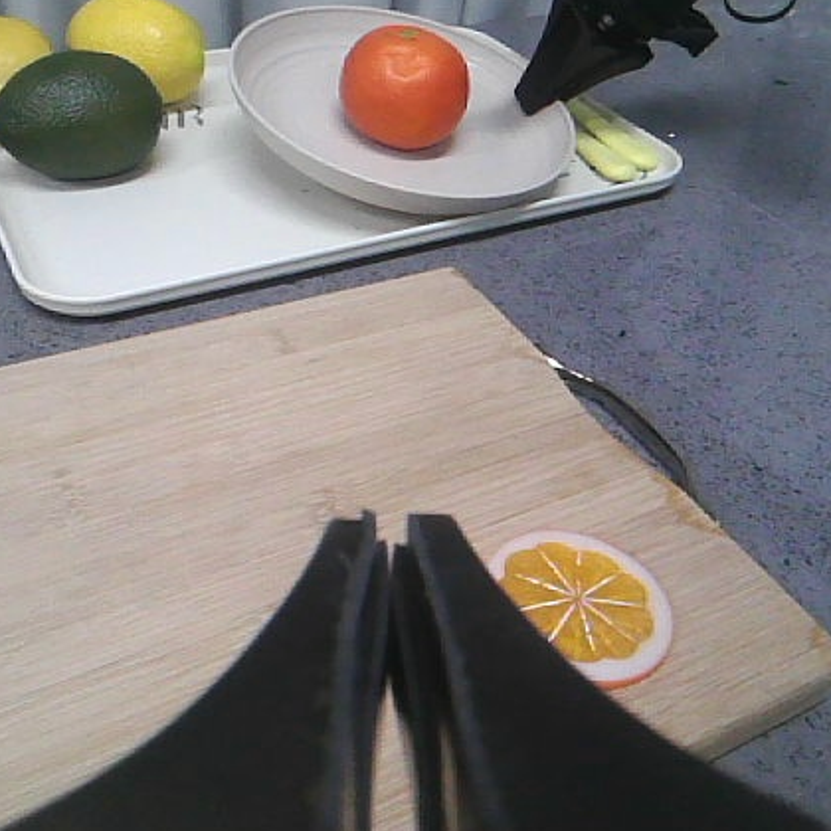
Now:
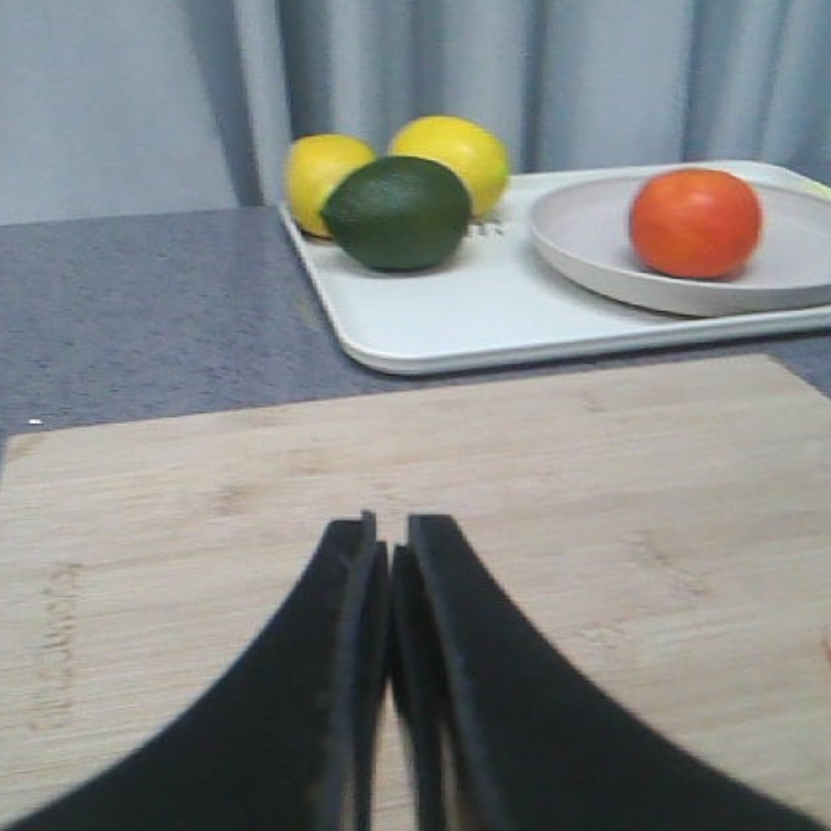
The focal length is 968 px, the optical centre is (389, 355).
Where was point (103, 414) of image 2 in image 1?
out of view
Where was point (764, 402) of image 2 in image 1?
[446, 325]
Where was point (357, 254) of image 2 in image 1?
[34, 164]
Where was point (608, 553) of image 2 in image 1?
[289, 520]
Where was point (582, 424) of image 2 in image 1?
[271, 369]
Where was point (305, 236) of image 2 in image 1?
out of view
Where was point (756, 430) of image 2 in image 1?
[436, 359]
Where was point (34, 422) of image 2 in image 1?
out of view
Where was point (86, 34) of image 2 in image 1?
out of view
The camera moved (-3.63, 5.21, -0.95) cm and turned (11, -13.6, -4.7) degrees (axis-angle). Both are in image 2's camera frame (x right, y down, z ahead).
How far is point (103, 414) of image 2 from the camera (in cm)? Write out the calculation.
Same point in image 1: out of view, so can't triangulate
Estimated depth ≈ 42.8 cm
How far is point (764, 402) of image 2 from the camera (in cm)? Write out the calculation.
Same point in image 1: (446, 325)
Lens distortion: small
Corrected for the turn = (446, 325) rotated by (-11, 13.6, 4.7) degrees = (682, 531)
Parallax in y = 531 − 402 = 129 px
Pixels from centre = 531 − 355 = 176 px
Depth = (focal length × move down − pixels from centre × move ahead) ÷ parallax = (968 × 5.21 − 176 × (-0.95)) ÷ 129 = (5043.28 − (-167.2)) ÷ 129 = 5210.48 ÷ 129 = 40.4 cm
